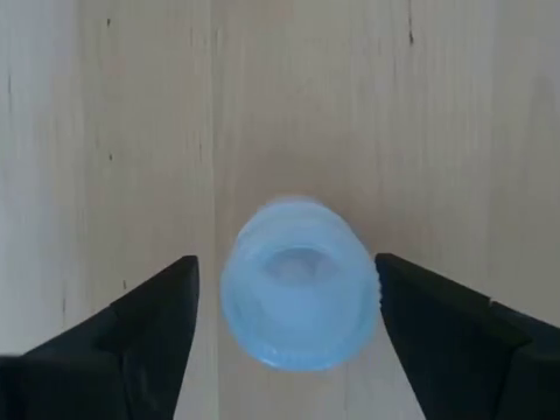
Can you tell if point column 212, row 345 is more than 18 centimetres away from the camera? no
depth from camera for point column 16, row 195 around 13.4 centimetres
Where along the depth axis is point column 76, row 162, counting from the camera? around 13.2 centimetres
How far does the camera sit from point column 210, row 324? around 13.7 centimetres
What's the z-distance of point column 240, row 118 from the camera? around 12.9 centimetres
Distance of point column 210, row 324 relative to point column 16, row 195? around 8.7 centimetres
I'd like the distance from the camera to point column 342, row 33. around 12.6 centimetres
